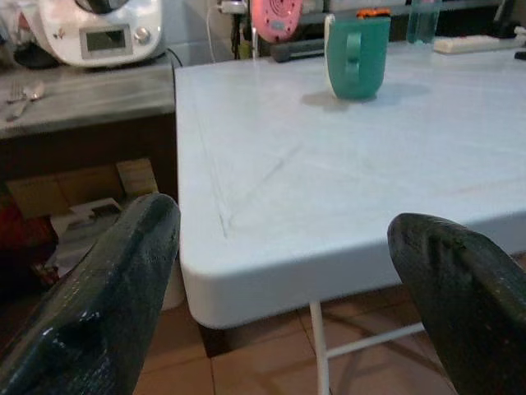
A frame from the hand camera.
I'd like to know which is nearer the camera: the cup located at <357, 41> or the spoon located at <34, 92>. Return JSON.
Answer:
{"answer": "cup"}
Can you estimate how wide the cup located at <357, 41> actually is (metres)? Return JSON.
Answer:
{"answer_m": 0.072}
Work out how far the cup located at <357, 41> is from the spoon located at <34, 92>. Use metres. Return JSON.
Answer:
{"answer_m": 0.591}
